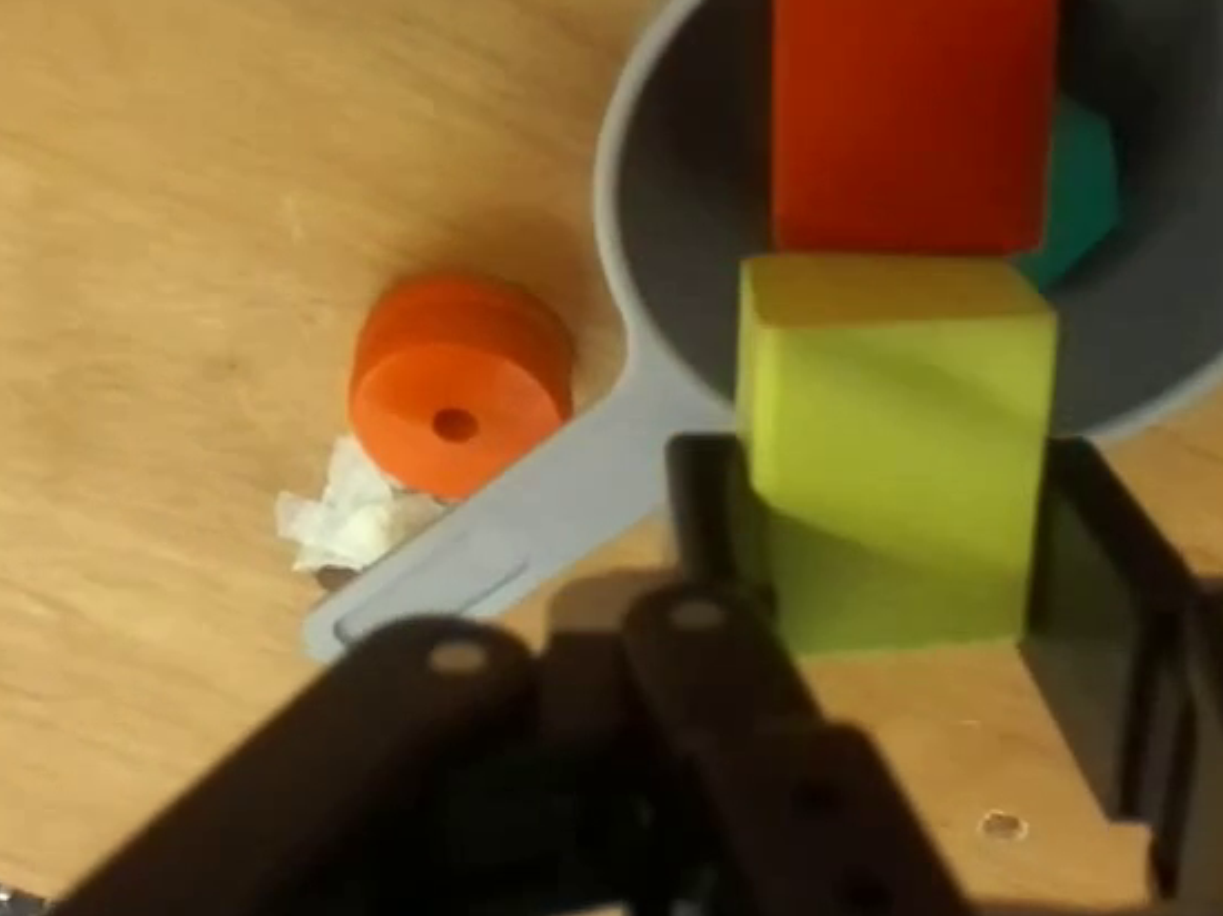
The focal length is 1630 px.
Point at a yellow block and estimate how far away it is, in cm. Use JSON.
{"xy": [897, 350], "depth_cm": 15.2}
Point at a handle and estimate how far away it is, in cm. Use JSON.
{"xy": [581, 488], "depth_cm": 22.1}
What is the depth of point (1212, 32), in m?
0.212
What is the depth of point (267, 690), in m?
0.349
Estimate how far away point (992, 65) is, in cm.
16.7
